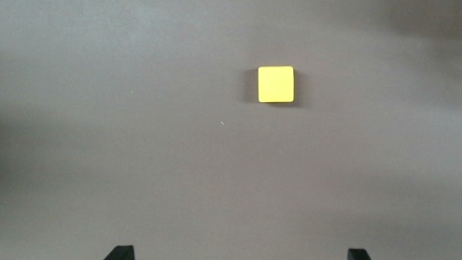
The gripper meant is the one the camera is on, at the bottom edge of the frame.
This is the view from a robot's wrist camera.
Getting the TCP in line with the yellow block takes 2.5 cm to the right and 8.3 cm up.
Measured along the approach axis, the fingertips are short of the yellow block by 35.7 cm.
